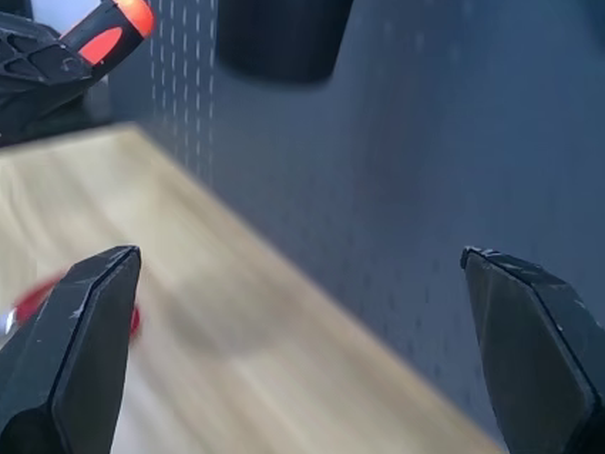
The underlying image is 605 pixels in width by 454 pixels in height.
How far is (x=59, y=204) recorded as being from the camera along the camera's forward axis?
519 millimetres

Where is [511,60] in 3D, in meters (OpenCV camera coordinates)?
(0.099, -0.079, 0.276)

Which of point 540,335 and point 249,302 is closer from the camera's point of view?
point 540,335

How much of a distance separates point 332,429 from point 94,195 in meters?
0.333

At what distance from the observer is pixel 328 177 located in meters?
0.407

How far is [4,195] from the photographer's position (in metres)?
0.519

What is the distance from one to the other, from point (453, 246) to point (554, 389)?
0.250 meters

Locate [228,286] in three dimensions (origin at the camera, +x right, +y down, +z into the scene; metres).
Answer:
(-0.059, 0.047, 0.445)

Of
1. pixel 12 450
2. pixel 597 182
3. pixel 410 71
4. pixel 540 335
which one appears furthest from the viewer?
pixel 410 71

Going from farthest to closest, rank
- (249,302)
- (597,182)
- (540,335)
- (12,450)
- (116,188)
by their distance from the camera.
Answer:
(116,188) > (249,302) > (597,182) > (540,335) > (12,450)

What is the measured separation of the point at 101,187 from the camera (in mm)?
552

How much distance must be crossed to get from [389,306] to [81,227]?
0.280 meters

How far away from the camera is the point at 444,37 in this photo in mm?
301

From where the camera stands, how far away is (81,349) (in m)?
0.087

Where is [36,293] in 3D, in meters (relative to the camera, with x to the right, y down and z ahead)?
(-0.199, 0.050, 0.407)

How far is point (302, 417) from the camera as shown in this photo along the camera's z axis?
347 millimetres

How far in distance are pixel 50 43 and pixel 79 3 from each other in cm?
88.9

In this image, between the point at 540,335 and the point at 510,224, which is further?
the point at 510,224

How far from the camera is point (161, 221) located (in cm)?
51.3

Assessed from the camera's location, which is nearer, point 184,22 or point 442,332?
point 442,332

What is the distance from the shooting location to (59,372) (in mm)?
80

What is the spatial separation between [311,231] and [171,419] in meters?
0.177

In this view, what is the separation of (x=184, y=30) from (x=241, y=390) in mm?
332
